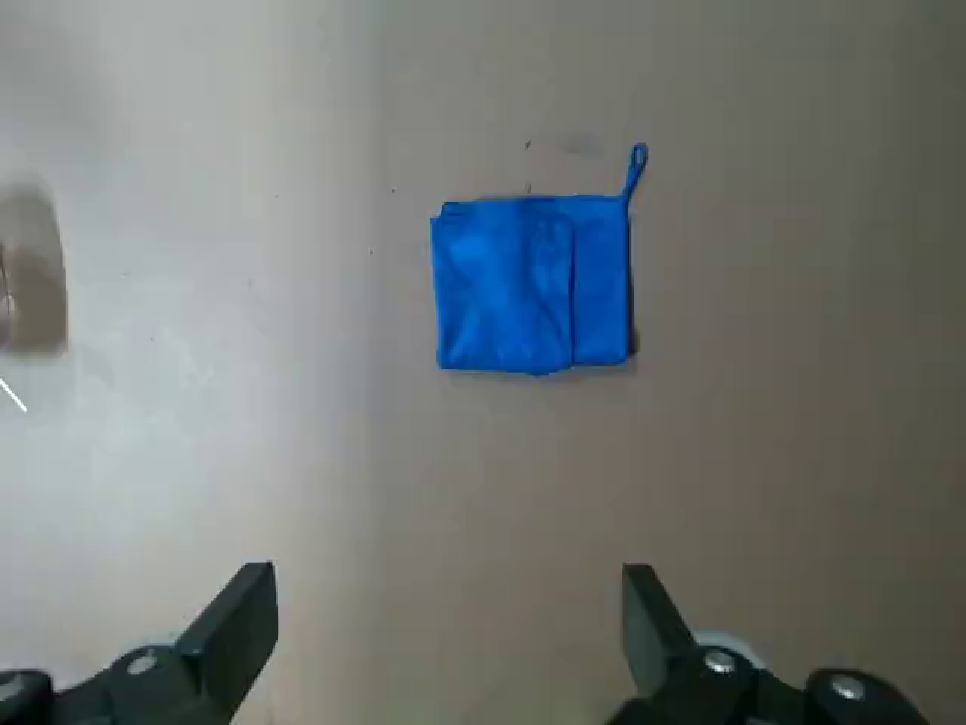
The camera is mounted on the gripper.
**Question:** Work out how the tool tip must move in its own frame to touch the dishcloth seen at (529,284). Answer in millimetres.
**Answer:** Right by 45 mm / up by 83 mm / forward by 362 mm

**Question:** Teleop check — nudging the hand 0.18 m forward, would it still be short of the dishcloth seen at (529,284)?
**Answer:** Yes

